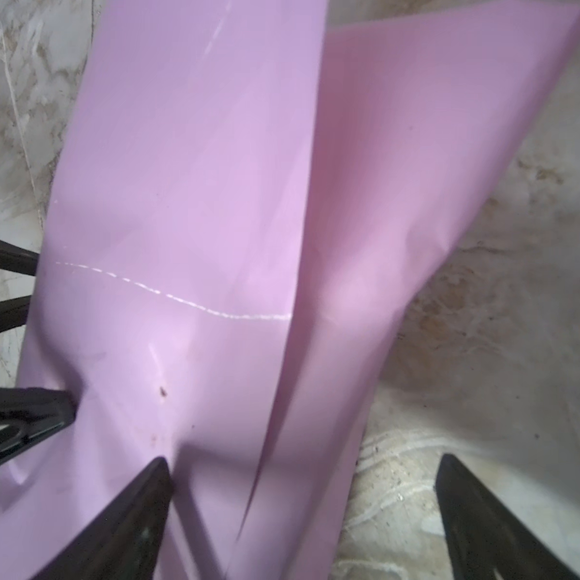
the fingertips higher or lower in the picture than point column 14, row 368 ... lower
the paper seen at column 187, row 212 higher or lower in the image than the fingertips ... higher
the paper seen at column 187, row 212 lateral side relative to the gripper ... left
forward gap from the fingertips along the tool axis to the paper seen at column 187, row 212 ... 17 mm
